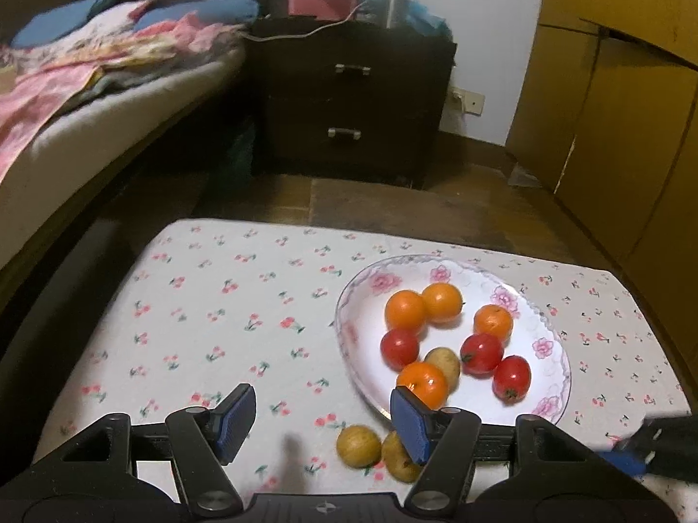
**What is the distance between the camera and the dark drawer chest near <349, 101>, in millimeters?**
891 millimeters from the camera.

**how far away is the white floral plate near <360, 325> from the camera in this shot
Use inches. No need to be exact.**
It's 10 inches away.

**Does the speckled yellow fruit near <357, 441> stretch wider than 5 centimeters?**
no

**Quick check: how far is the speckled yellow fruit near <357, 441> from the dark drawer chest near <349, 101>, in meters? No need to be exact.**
Roughly 0.95 meters in a straight line.

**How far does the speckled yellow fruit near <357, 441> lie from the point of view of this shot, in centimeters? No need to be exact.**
19 centimeters.

